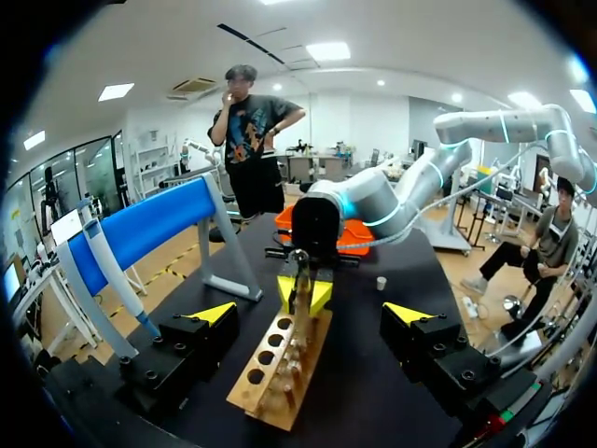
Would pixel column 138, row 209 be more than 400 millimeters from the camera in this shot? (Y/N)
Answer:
N
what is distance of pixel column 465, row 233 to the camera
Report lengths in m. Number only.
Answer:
2.297
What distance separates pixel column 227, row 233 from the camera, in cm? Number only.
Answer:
34.9
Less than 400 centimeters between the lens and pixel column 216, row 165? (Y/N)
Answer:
Y
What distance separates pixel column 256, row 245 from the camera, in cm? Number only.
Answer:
62.6
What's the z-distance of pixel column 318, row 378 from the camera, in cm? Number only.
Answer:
24.8
